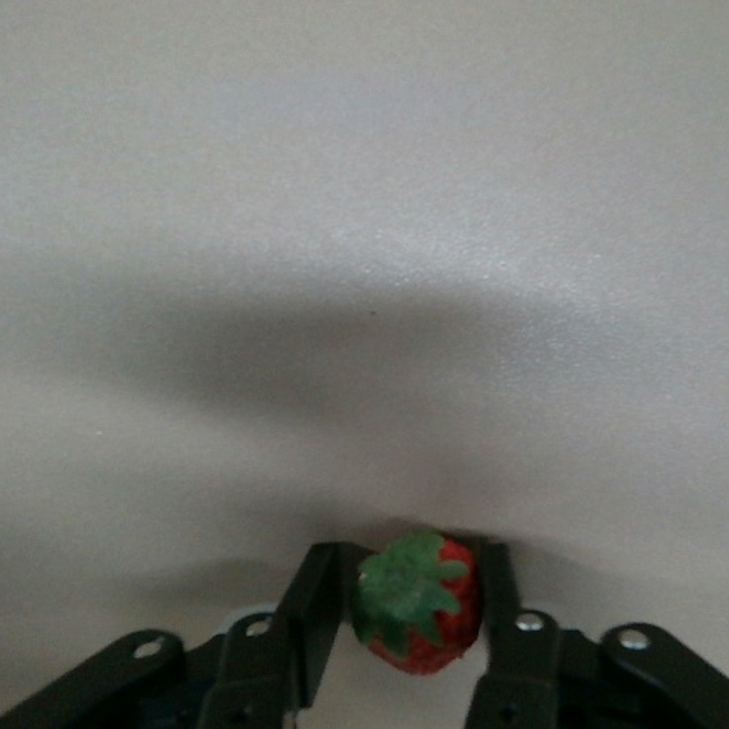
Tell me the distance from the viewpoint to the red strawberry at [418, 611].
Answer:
I'd say 5.1 inches.
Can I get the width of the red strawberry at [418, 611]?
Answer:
That'd be about 1.2 inches.
